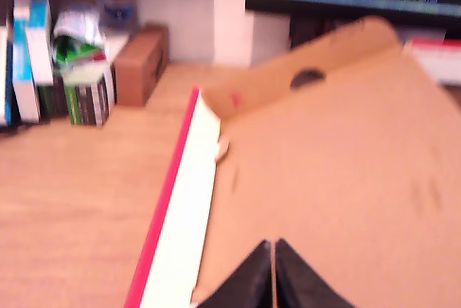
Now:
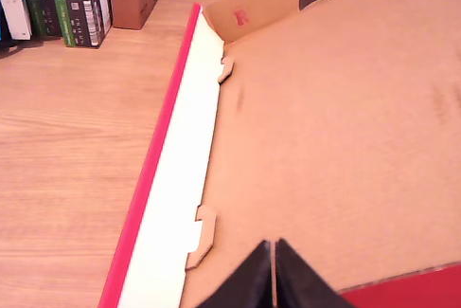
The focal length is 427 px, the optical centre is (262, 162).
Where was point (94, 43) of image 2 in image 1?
[98, 122]
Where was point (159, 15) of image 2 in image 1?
[160, 94]
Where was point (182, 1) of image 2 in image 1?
[182, 80]
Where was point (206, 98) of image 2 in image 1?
[204, 175]
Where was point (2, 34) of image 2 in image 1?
[12, 116]
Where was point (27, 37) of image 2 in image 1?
[36, 119]
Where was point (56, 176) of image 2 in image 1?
[57, 257]
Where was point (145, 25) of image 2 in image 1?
[147, 103]
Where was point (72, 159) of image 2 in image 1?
[73, 240]
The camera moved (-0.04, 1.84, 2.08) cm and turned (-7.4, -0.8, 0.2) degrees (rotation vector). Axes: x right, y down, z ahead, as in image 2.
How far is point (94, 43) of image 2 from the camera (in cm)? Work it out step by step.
In image 1: (98, 122)
Lens distortion: small
With the camera's turn undone = (98, 122) rotated by (7.4, 0.8, -0.2) degrees = (101, 66)
Parallax in y = 66 - 43 = 23 px
Pixels from centre = 66 - 162 = -96 px
Depth = (focal length · move down - pixels from centre · move ahead) / parallax = (427 · 1.84 - (-96) · 2.08) / 23 = (785.68 - (-199.68)) / 23 = 985.36 / 23 = 42.8 cm
